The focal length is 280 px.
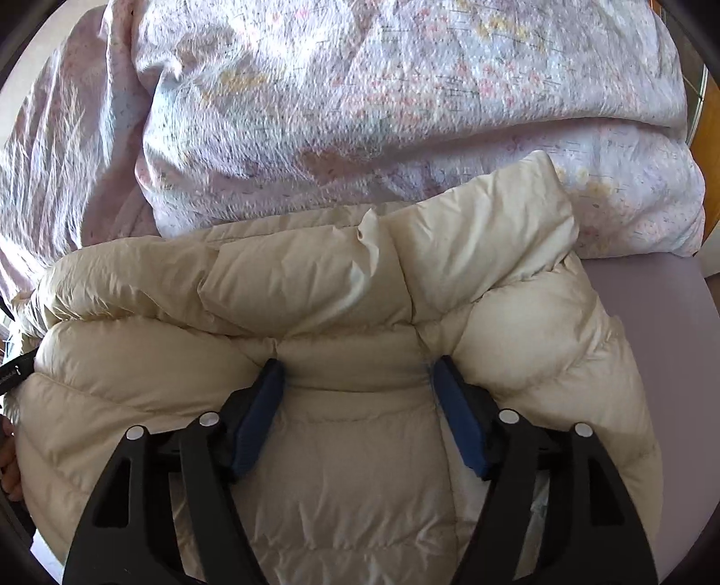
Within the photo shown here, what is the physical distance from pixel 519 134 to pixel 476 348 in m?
0.127

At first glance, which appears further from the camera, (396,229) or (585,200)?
(585,200)

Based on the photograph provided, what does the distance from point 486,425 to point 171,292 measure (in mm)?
129

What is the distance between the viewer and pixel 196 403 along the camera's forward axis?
0.282 feet

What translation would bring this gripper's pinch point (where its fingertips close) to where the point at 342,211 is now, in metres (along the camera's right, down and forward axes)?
(-0.011, -0.086, 0.032)

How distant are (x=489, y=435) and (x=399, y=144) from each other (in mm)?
139

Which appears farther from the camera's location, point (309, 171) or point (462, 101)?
point (309, 171)

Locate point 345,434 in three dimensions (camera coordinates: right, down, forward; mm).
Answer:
(-5, 55, 99)

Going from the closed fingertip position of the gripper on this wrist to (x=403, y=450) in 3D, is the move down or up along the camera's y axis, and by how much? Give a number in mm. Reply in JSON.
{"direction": "down", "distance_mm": 23}

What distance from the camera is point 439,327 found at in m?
0.116

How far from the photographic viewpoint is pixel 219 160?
13.6 centimetres

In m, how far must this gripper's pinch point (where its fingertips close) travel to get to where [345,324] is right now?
0.030

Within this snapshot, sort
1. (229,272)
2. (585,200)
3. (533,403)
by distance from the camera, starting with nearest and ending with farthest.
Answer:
(533,403) < (229,272) < (585,200)

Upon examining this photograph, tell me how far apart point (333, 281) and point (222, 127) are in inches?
4.47

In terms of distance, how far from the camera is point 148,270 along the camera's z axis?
0.311ft

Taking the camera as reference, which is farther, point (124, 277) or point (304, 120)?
point (304, 120)

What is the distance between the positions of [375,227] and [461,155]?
94 millimetres

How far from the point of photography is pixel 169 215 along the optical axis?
0.518ft

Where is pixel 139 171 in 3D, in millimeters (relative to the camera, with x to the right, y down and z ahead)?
(-163, -91, 142)

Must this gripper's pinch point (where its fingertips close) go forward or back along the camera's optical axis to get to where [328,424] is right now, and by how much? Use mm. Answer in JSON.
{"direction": "back", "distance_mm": 27}

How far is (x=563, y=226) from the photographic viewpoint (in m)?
0.094

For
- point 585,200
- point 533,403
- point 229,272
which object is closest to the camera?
point 533,403

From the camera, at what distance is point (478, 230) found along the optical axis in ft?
0.329

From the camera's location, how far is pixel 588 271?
0.553 feet

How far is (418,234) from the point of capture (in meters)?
0.106

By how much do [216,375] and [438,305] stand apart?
9.6 cm

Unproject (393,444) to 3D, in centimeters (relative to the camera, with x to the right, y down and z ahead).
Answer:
(1.3, 5.8, 9.5)
